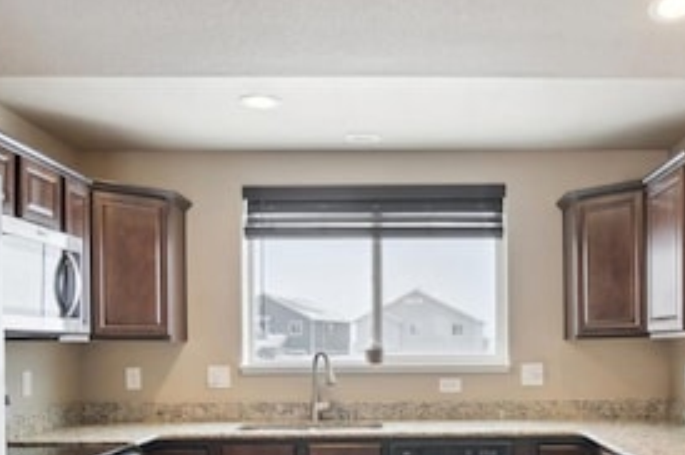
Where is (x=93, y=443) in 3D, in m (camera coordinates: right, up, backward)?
(-1.08, -0.97, -3.13)

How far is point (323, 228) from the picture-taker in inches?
163

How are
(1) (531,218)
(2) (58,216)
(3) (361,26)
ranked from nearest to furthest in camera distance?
(3) (361,26), (2) (58,216), (1) (531,218)

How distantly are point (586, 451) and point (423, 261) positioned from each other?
148 centimetres

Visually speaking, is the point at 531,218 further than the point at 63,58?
Yes

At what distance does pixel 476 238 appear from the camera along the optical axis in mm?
4046

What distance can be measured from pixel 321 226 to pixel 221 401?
117cm

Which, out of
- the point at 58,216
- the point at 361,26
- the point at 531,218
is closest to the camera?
the point at 361,26

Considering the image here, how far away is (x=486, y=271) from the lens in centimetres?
405

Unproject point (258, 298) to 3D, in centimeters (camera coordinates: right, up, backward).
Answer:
(-47, -44, -420)

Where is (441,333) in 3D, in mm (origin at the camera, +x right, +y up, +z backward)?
(598, -637, -4028)

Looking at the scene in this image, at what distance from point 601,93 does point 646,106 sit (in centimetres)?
30

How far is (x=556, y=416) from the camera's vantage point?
374 cm

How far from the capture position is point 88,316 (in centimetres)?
352

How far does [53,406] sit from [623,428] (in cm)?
298

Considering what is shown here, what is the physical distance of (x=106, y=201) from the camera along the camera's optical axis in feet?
12.3

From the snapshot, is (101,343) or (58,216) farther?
(101,343)

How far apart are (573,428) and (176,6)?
99.5 inches

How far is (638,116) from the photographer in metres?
3.39

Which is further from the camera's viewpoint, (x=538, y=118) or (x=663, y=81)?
(x=538, y=118)

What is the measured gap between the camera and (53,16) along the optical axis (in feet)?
9.28

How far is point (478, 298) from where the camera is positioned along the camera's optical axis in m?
4.04

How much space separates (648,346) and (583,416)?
554 mm
